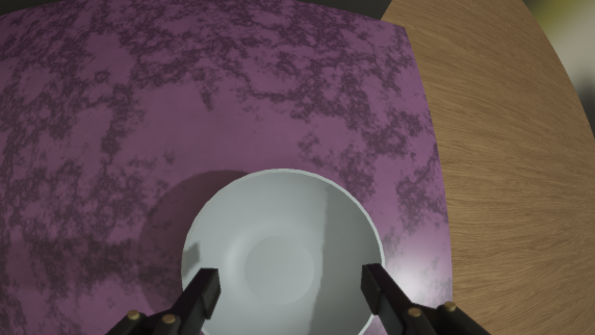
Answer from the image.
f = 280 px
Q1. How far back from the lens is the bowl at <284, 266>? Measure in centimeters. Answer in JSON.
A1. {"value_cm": 24.8}

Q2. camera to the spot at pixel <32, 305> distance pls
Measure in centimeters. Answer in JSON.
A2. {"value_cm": 17.1}

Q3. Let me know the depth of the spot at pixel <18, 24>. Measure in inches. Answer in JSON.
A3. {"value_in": 10.8}

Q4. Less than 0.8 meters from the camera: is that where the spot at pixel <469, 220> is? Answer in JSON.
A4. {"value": false}

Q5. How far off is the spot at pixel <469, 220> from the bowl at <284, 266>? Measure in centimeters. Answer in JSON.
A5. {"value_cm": 141.2}

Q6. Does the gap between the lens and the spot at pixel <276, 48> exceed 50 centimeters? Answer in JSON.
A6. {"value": false}

